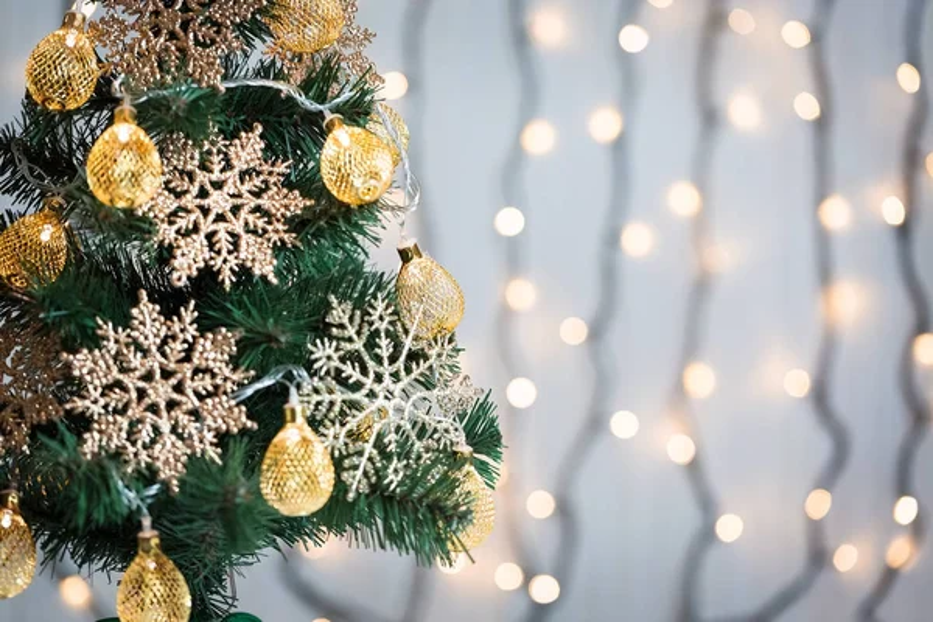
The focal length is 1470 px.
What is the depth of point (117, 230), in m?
0.79
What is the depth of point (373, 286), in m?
0.88
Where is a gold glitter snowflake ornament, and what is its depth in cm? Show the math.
Position in the image: (159, 392)
Edges: (66, 405), (248, 378)
Apparent span = √((248 − 66)² + (405 − 378)²) = 184 px
Real span ≈ 9.7 cm
Depth = focal length × real span / apparent span = 1470 × 9.7 / 184 = 77.5 cm
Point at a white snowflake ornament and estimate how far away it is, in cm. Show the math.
Position in the image: (384, 395)
Edges: (349, 304), (408, 473)
Apparent span = √((408 − 349)² + (473 − 304)²) = 179 px
Real span ≈ 10.4 cm
Depth = focal length × real span / apparent span = 1470 × 10.4 / 179 = 85.4 cm
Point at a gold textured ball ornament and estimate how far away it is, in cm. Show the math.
Position in the image: (297, 468)
Edges: (296, 406), (297, 515)
Apparent span = √((297 − 296)² + (515 − 406)²) = 109 px
Real span ≈ 5.6 cm
Depth = focal length × real span / apparent span = 1470 × 5.6 / 109 = 75.5 cm
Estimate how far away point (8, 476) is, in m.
0.81
